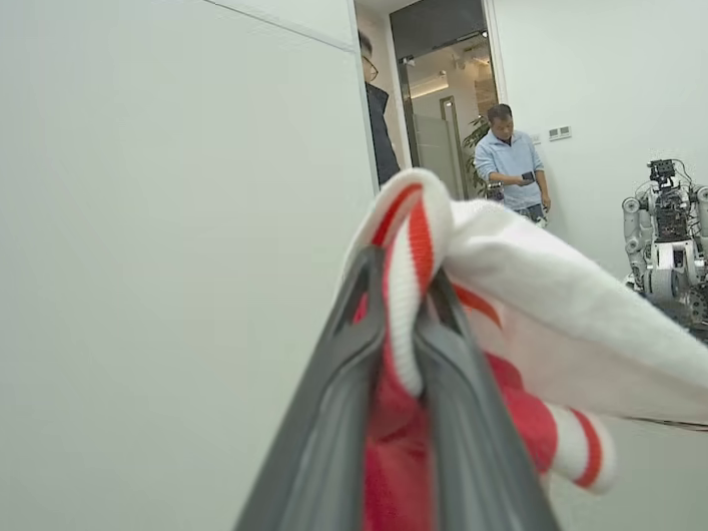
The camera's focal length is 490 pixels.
(1) What is the distance between the camera and the spot at 500,18 in cm? Tell me briefly.
Solution: Close to 378.7 cm.
(2) Depth reading at the spot at 340,72 in cm? Tell me briefly.
Solution: About 96.6 cm from the camera.
(3) What's the camera's distance to the spot at 434,118 in cm? Tell me briefly.
Solution: Estimated at 445.7 cm.
(4) I need to know which of the spot at 172,382 and the spot at 679,21 is farther from the camera. Answer in a sentence.
Solution: The spot at 679,21 is the farther one.
(5) Farther one, the spot at 108,501 or the spot at 216,190? Answer in a sentence.
Solution: My answer is the spot at 216,190.
(6) Based on this photo, what's the distance between the spot at 679,21 and the spot at 216,190 in cm? Tell me briefly.
Solution: Best guess: 365.6 cm.
(7) In three-dimensional space, how far apart are the spot at 500,18 and the spot at 434,118 in cm? Tell me briefly.
Solution: Around 102.3 cm.
